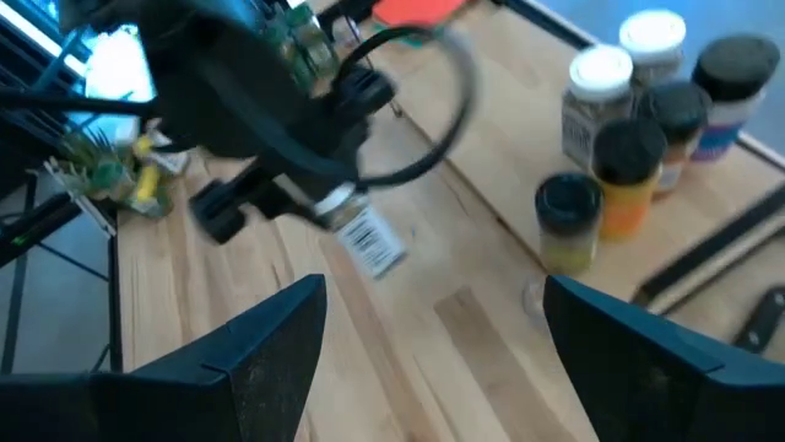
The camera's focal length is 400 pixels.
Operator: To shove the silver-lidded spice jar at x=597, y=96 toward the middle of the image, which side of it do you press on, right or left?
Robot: Right.
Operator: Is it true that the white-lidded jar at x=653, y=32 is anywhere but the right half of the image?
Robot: No.
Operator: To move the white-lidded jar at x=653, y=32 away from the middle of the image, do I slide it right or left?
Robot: Right.
